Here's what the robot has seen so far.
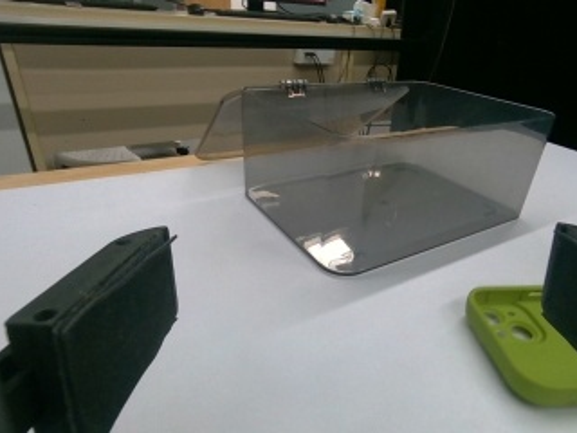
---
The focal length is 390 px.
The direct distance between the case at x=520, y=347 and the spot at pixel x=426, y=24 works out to 146.3 cm.
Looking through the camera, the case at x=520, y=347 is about 20.0 cm away.
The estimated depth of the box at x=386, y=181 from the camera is 23.9 cm.
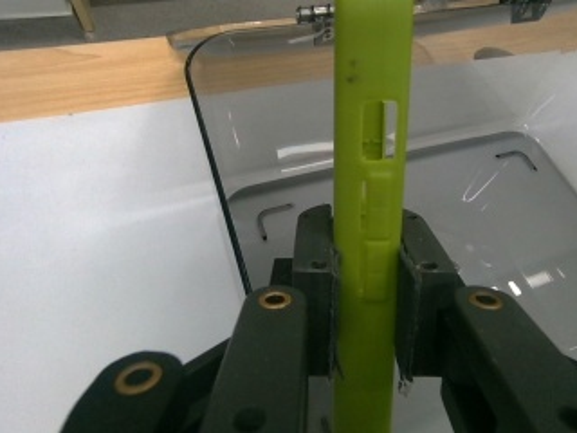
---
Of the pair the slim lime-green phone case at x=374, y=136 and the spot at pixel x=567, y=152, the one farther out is the spot at pixel x=567, y=152.
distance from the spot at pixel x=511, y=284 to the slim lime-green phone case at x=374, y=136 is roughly 16.9 cm
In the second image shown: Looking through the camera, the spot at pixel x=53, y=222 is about 21.1 cm away.
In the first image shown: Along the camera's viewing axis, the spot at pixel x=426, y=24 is 138.4 cm out.
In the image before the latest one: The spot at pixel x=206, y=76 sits 141.2 cm from the camera.
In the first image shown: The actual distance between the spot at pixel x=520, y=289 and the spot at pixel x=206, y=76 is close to 137.2 cm.
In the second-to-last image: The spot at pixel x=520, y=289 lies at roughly 22.8 cm from the camera.
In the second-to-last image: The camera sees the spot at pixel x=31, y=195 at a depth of 35.7 cm.
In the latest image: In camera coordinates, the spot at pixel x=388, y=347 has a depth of 9.1 cm.
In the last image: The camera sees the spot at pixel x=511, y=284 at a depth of 20.5 cm.
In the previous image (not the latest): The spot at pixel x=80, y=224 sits 31.5 cm from the camera.
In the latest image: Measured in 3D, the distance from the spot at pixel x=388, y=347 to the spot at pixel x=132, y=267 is 14.9 cm.
